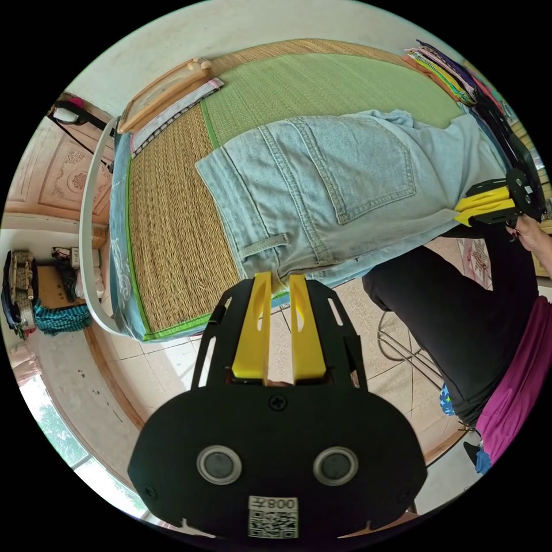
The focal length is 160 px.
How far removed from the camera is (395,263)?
304mm

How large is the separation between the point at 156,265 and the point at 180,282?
9.7 cm

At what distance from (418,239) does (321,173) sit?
24.4 cm

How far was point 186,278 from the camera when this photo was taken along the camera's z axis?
0.34 m

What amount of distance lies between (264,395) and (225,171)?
0.35 meters

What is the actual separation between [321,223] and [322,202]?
4.0cm

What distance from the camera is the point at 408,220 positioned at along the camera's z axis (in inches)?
10.34

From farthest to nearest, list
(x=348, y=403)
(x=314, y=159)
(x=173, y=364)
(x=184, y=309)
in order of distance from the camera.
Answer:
(x=173, y=364), (x=184, y=309), (x=314, y=159), (x=348, y=403)

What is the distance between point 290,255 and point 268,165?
0.18m

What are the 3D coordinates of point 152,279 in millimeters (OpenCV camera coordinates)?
(-335, -3, 354)

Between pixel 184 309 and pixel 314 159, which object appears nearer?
pixel 314 159

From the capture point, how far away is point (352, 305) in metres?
1.05

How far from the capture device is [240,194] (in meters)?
0.28

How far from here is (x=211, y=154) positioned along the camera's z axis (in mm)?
261

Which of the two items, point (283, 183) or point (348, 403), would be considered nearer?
point (348, 403)

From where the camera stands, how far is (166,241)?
0.35 m

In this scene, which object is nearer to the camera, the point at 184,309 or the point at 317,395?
the point at 317,395

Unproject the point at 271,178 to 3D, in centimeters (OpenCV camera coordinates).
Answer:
(-1.2, -18.8, 26.4)

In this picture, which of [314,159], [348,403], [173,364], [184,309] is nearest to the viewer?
[348,403]

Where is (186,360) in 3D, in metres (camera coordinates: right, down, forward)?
(-0.840, 0.735, 1.233)

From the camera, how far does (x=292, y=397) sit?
49 millimetres

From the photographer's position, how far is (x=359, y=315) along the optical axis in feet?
3.46

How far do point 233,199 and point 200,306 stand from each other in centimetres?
24.1
